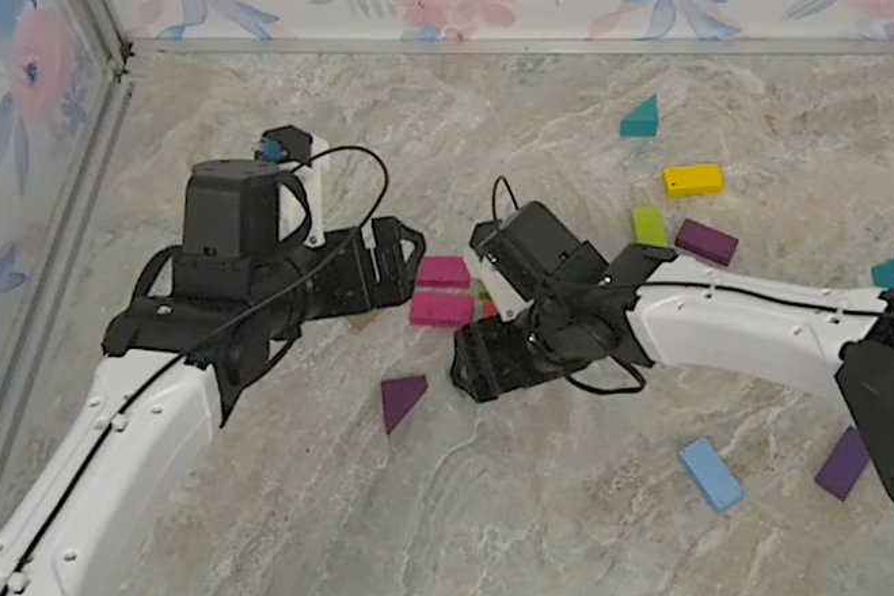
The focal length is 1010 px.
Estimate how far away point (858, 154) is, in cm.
113.7
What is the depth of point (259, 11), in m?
1.233
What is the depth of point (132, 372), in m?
0.562
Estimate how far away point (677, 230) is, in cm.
105.9
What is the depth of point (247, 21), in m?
1.247
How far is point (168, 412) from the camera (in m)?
0.542
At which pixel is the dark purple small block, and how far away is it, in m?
(718, 246), 1.058 m
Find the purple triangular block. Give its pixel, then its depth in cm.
(398, 394), 94.2 cm
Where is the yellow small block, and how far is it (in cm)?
(681, 183), 109.8 cm
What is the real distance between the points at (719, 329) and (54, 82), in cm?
85.7
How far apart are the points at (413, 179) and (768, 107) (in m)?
0.420
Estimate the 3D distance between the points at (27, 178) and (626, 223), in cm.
64.3
